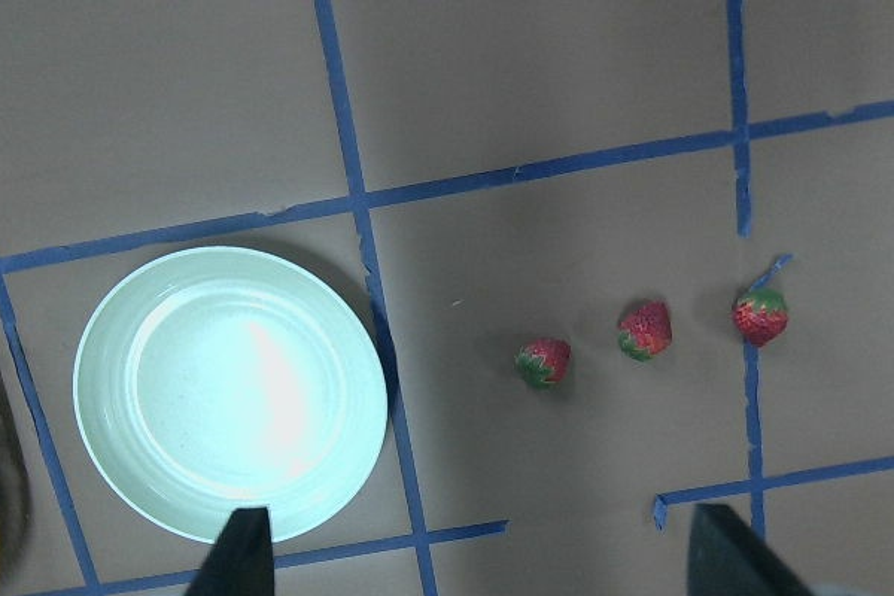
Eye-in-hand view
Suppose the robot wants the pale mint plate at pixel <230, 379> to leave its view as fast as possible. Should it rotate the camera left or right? Right
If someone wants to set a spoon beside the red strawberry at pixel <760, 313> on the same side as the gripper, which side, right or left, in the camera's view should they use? Left
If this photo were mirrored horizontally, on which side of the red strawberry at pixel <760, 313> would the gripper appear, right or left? Right
